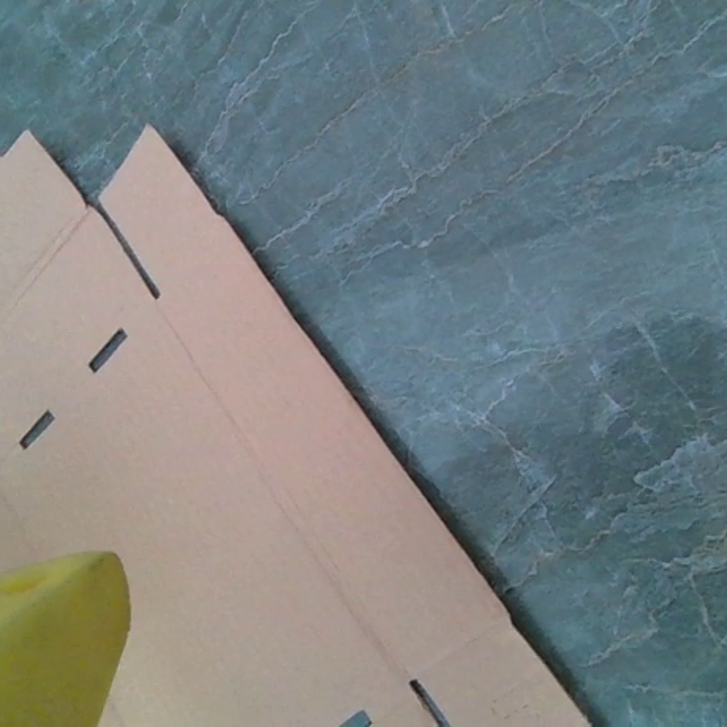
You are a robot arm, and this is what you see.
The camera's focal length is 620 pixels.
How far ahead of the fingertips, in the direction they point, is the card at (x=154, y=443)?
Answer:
Roughly 10.3 cm
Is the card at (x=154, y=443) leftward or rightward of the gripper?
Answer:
Left
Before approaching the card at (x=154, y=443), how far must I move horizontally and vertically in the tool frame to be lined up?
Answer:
9.2 cm to the left, then 4.9 cm down
